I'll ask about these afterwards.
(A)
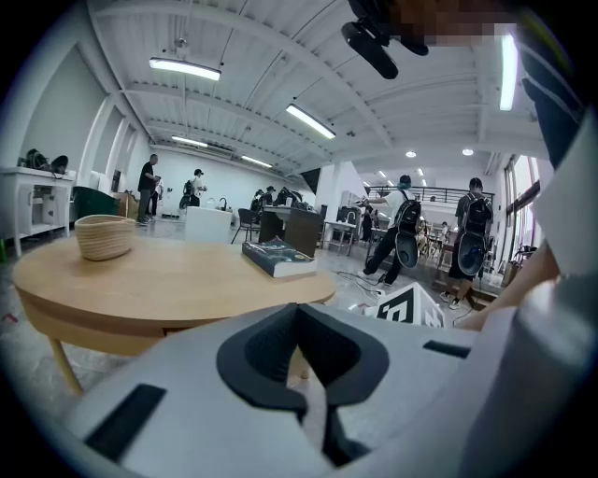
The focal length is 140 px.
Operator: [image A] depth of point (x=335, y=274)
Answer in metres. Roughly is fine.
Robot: 1.9 m.
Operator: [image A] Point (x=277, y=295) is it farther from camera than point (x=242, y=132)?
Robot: No.
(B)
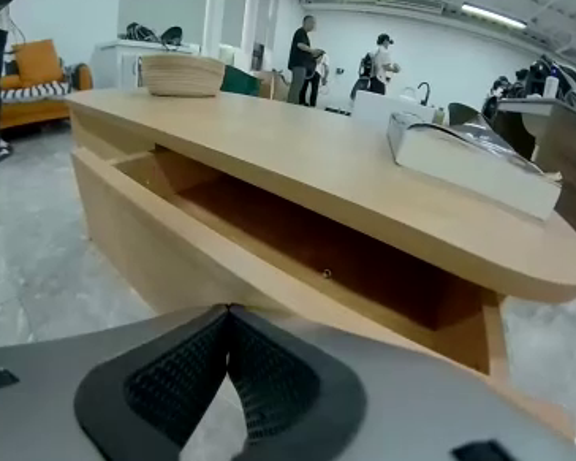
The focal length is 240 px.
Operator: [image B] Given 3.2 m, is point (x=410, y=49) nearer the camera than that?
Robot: No.
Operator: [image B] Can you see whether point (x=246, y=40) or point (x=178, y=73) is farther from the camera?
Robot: Point (x=246, y=40).
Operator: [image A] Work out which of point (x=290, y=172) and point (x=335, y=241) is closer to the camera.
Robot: Point (x=335, y=241).
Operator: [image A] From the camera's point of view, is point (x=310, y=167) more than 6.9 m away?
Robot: No.
